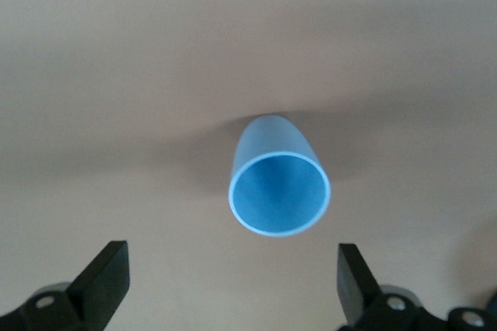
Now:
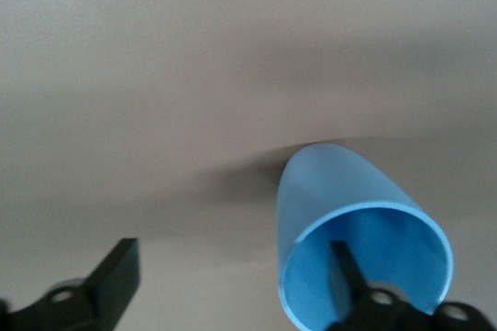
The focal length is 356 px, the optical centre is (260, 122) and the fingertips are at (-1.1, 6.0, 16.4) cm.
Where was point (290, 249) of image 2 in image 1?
[232, 182]
